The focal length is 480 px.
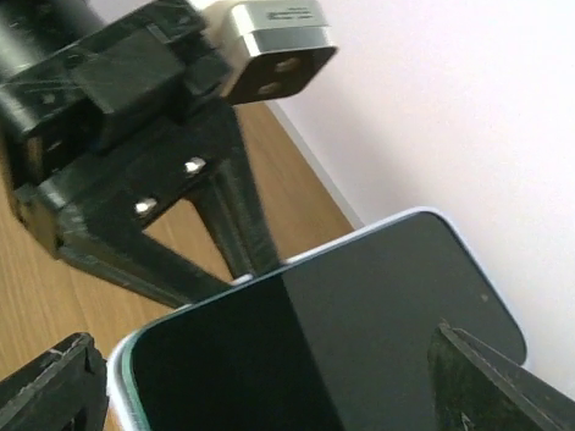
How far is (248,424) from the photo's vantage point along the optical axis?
0.130 meters

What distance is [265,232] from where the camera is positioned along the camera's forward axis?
0.163m

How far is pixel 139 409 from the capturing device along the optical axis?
119mm

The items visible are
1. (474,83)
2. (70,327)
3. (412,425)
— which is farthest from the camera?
(474,83)

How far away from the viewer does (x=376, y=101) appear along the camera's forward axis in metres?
0.612

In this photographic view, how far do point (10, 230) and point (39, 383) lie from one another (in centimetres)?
44.9

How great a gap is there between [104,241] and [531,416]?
10.7cm

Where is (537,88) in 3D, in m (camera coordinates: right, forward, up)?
(0.237, 0.455, 0.121)

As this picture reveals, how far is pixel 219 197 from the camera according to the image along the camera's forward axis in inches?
6.62

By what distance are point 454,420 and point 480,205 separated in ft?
1.567

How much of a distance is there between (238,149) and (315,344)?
67 millimetres

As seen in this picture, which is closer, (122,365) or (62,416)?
(62,416)

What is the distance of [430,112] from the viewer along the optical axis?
0.553 meters

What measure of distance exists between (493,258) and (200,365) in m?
0.469

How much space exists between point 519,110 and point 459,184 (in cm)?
10.4

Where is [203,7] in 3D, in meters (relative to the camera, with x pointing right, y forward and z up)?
(-0.029, 0.160, 0.071)

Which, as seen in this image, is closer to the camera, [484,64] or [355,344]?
[355,344]

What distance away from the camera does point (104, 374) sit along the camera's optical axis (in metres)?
0.098

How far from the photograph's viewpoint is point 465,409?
3.27 inches

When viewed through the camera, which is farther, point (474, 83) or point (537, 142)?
point (474, 83)

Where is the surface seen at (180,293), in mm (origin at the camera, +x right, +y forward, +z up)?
(-33, 145, -24)

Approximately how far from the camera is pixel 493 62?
48.2 centimetres

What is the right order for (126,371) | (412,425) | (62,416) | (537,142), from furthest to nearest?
(537,142), (412,425), (126,371), (62,416)
